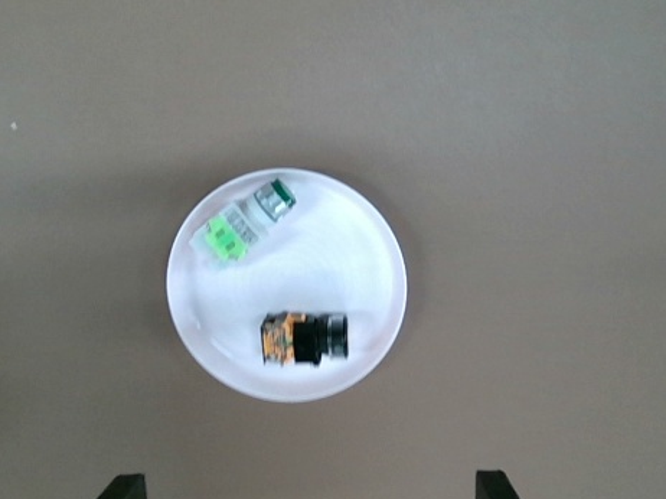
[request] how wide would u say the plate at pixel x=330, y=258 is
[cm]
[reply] 18.6 centimetres
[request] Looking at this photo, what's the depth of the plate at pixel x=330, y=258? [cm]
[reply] 44.1 centimetres
